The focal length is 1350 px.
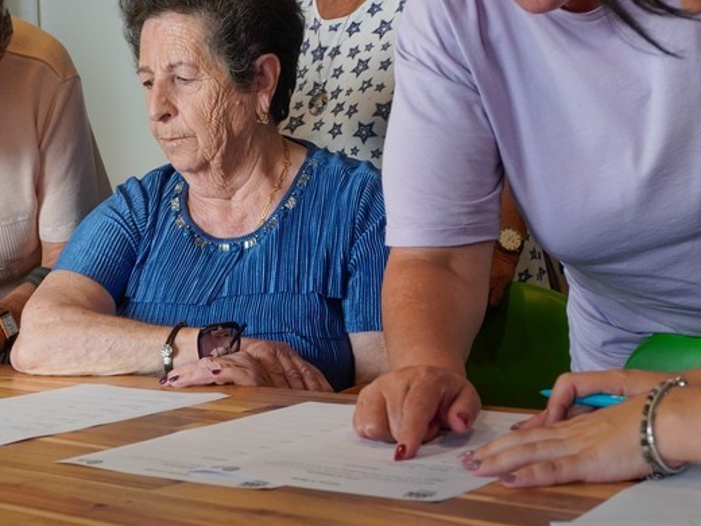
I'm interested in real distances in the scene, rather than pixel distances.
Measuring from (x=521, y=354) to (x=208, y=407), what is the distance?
0.72m

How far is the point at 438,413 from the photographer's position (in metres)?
1.30

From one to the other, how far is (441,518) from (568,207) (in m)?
0.67

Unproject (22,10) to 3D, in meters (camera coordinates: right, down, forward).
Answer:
(-1.37, -1.06, 5.54)

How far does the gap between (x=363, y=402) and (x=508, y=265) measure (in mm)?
914

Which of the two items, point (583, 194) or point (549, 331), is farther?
point (549, 331)

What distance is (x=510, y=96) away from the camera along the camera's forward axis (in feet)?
5.15

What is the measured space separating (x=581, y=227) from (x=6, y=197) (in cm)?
121

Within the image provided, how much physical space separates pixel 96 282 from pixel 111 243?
0.07 meters

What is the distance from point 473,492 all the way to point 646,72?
63cm

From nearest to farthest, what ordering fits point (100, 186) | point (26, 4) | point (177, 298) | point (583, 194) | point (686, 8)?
point (686, 8)
point (583, 194)
point (177, 298)
point (100, 186)
point (26, 4)

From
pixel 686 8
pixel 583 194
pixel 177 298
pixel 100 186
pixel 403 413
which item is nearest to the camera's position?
pixel 686 8

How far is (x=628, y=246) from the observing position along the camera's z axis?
159cm

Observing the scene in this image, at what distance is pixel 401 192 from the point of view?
5.20 feet

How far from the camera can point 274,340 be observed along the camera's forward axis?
1962 mm

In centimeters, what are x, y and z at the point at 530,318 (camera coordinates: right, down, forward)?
(28, 9, 212)

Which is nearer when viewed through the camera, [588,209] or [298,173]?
[588,209]

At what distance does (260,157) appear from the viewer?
213 centimetres

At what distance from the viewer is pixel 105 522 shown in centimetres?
100

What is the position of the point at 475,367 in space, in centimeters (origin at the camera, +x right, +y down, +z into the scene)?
(19, 16, 204)

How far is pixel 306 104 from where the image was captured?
2.62 metres

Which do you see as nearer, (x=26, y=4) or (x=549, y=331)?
(x=549, y=331)

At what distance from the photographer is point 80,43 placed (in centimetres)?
543
